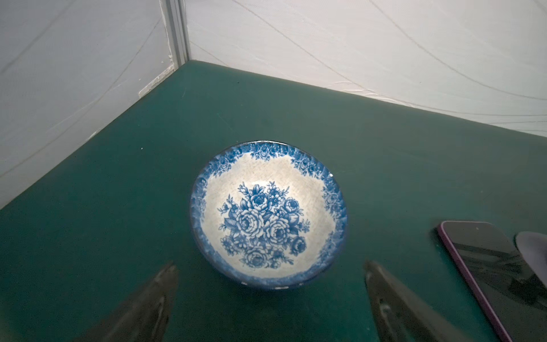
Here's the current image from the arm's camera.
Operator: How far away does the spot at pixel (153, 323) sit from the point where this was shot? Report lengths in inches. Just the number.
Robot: 3.1
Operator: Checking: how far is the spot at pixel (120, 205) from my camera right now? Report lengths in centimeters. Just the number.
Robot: 18.2
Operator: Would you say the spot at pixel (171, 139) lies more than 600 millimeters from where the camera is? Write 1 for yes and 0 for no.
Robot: 0
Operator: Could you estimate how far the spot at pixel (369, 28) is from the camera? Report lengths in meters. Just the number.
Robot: 0.342
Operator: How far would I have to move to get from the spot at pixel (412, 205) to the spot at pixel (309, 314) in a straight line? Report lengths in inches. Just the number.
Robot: 6.9
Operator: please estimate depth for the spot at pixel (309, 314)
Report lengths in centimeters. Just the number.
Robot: 14.5
